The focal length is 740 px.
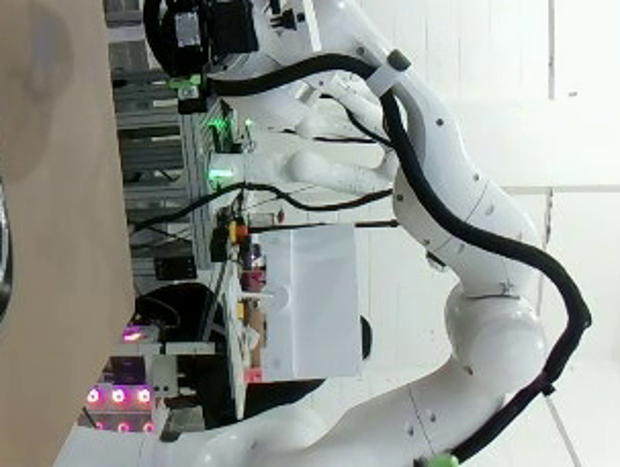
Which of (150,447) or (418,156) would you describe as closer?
(418,156)

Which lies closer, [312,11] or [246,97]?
[312,11]

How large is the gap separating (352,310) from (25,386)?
2127mm

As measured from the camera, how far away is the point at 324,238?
9.223ft

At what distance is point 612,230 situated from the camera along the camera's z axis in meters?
4.197

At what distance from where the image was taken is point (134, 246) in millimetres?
2731

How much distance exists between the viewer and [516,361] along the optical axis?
82.1 cm

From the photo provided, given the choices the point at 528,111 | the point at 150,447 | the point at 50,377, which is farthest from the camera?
the point at 528,111

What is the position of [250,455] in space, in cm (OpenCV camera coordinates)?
(-7.4, 28.8, 92.7)

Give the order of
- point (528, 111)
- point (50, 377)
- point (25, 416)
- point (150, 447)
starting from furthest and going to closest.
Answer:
point (528, 111) > point (150, 447) > point (50, 377) > point (25, 416)

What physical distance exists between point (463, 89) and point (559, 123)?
0.588 m

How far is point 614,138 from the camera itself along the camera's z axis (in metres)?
3.996

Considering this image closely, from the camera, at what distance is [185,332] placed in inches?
112.25

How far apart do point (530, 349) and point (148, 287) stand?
2.244 meters

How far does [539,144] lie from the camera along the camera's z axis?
159.32 inches

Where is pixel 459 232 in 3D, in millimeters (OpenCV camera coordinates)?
(161, -3, 785)

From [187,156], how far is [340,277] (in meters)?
0.736

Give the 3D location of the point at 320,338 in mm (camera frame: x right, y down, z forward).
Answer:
(42, 386, 2697)

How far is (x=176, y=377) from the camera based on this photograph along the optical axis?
2998mm

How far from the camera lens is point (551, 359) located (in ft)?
2.679

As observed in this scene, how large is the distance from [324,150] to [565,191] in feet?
6.168

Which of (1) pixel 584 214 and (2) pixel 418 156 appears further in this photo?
(1) pixel 584 214

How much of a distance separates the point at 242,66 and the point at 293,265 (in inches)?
79.22
